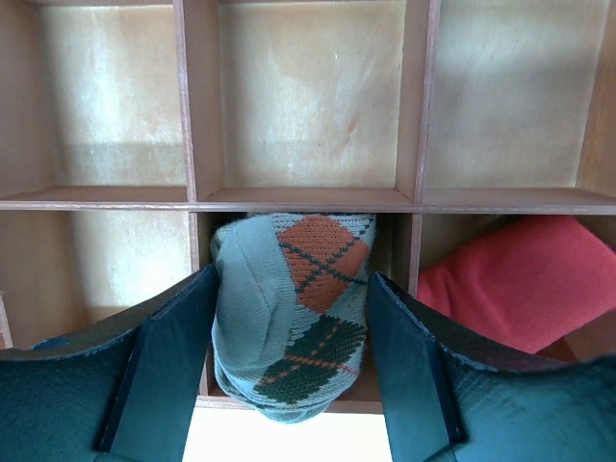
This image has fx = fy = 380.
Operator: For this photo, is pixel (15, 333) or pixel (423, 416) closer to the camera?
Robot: pixel (423, 416)
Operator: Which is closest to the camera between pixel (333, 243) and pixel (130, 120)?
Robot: pixel (333, 243)
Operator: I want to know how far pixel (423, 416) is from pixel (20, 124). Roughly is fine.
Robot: ~19 centimeters
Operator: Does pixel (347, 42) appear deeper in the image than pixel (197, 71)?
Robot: yes
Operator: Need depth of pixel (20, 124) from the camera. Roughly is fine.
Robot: ~16 centimeters
